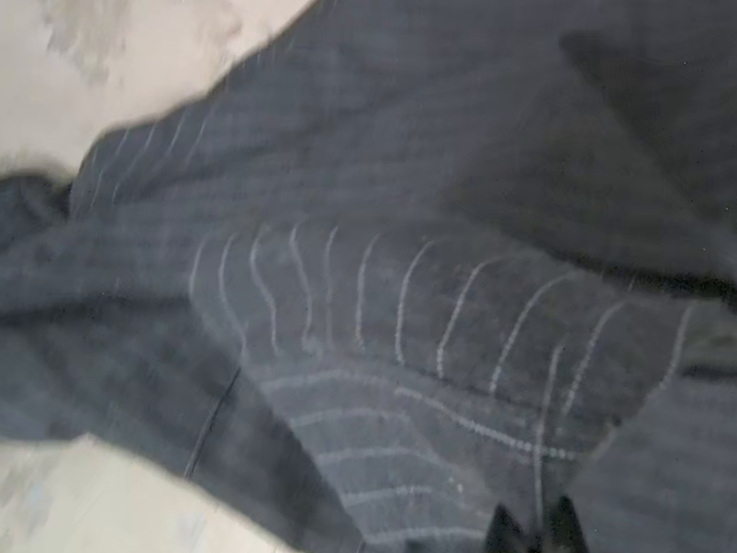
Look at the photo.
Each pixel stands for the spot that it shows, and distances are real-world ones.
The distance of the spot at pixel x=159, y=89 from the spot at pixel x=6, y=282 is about 14.5 centimetres.
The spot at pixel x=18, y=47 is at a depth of 53.5 centimetres.
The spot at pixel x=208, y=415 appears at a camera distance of 33.8 centimetres.
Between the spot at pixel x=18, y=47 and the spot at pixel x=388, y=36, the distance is 32.0 centimetres.
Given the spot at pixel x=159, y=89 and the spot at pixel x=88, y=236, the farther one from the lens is the spot at pixel x=159, y=89.
